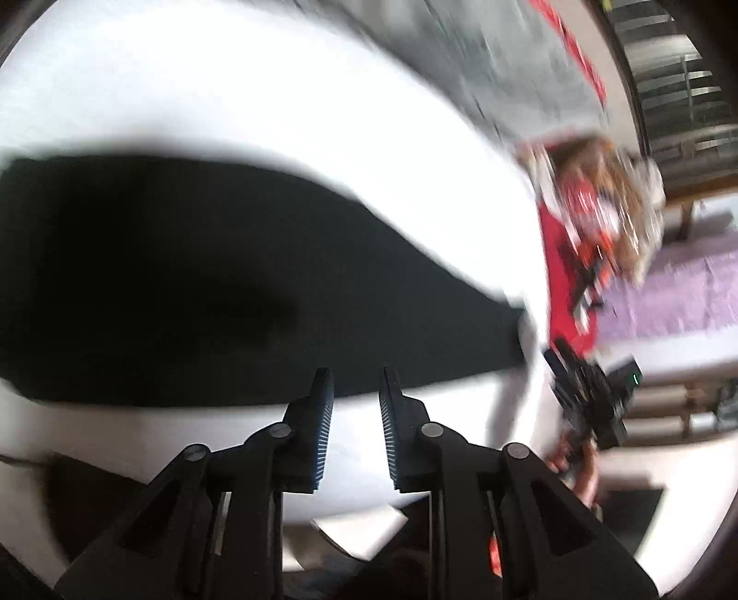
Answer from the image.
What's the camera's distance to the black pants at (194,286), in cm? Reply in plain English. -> Approximately 13.2 cm.
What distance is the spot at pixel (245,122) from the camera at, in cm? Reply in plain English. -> Roughly 16.2 cm from the viewpoint.
